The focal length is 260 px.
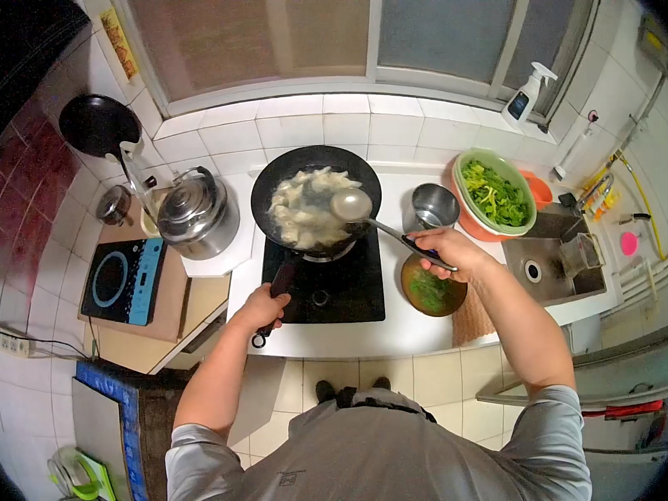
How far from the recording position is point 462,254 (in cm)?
33.0

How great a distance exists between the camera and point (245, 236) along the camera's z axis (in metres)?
0.744

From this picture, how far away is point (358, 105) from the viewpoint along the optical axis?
0.648 m

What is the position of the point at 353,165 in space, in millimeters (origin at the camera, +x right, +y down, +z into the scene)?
(52, -229, 666)

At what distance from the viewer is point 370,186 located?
0.623m

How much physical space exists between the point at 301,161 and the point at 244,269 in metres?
0.344

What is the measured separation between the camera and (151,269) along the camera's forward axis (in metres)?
0.666

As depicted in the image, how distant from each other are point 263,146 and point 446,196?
0.560m

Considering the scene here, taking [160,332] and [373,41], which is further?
[160,332]

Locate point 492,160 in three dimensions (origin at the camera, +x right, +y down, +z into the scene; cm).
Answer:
(54.5, -31.0, 72.7)

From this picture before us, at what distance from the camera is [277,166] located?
2.132 ft

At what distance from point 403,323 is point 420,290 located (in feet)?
0.321

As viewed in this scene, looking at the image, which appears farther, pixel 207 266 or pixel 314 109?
pixel 207 266

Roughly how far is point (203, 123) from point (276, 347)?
2.296 ft

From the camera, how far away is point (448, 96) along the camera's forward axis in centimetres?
67.1

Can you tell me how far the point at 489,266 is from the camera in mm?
313

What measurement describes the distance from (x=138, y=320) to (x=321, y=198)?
0.653 metres

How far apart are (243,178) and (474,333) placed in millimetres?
860

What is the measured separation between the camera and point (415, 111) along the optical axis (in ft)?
2.121

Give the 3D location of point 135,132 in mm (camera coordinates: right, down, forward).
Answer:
(-651, -389, 590)
